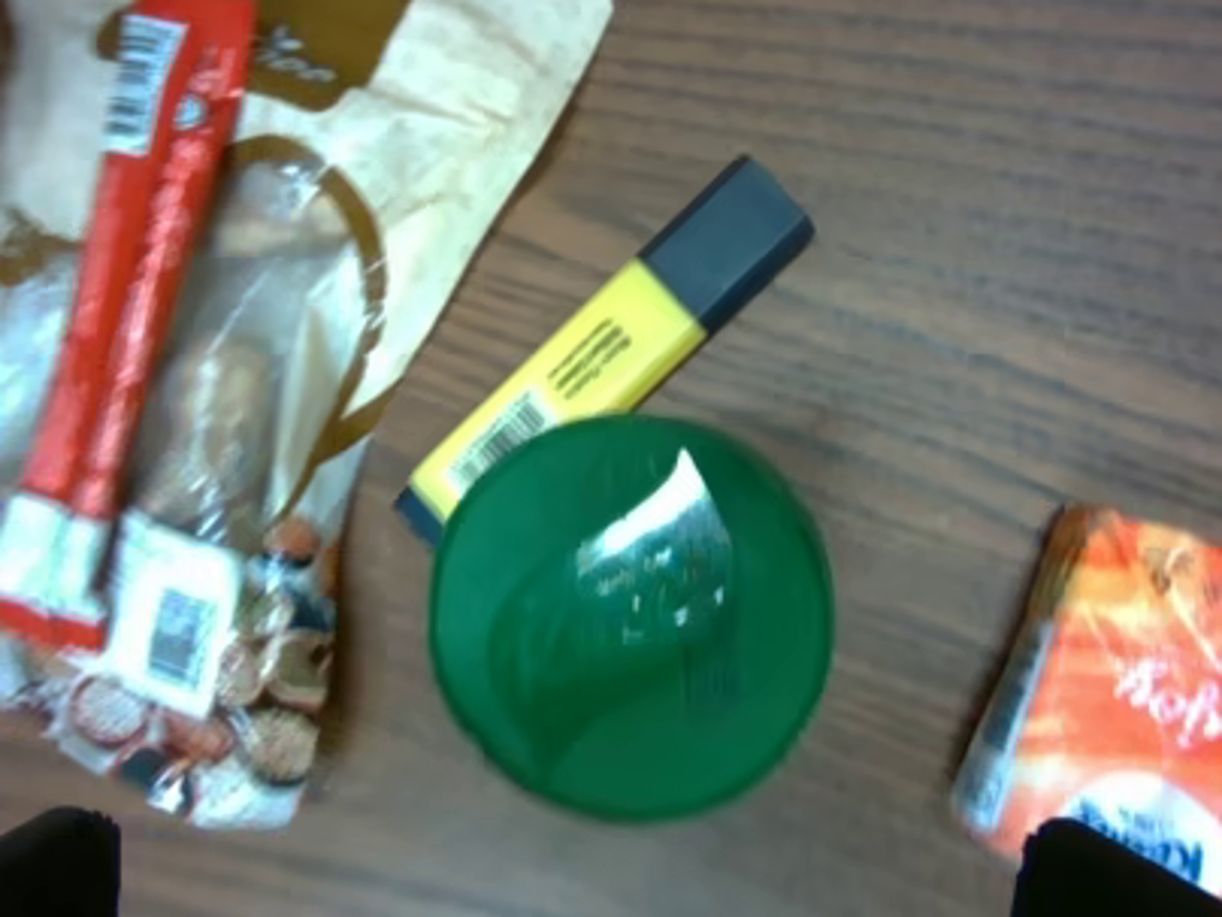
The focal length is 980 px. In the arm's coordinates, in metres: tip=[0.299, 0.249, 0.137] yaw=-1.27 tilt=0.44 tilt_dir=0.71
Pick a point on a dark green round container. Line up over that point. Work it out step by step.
Dark green round container: pixel (663, 755)
Where the gripper would land: (642, 718)
Offset right in the picture ≈ 0.004 m
Offset up in the picture ≈ -0.005 m
Picture right, in the arm's axes = (cos(yaw), sin(yaw)) = (cos(-1.27), sin(-1.27)) = (0.296, -0.955)
Picture up, in the arm's axes = (-sin(yaw), cos(yaw)) = (0.955, 0.296)
Move = offset right × picture right + offset up × picture up = 0.004 × (0.296, -0.955) + (-0.005) × (0.955, 0.296) = (-0.004, -0.005) m
Target = tip + move = (0.299, 0.249) + (-0.004, -0.005) = (0.295, 0.244) m
Length of the move = √((-0.004)² + (-0.005)²) = 0.006 m
Lined up to begin with (within 0.02 m)? 0.006 < 0.02, so yes
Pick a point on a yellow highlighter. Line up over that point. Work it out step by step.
Yellow highlighter: pixel (739, 234)
Where the gripper would land: (642, 718)
Offset right in the picture ≈ 0.013 m
Offset up in the picture ≈ 0.091 m
Picture right, in the arm's axes = (cos(yaw), sin(yaw)) = (cos(-1.27), sin(-1.27)) = (0.296, -0.955)
Picture up, in the arm's axes = (-sin(yaw), cos(yaw)) = (0.955, 0.296)
Move = offset right × picture right + offset up × picture up = 0.013 × (0.296, -0.955) + 0.091 × (0.955, 0.296) = (0.091, 0.015) m
Target = tip + move = (0.299, 0.249) + (0.091, 0.015) = (0.390, 0.264) m
Length of the move = √(0.091² + 0.015²) = 0.092 m
Lined up to begin with (within 0.02 m)? 0.092 ≥ 0.02, so no
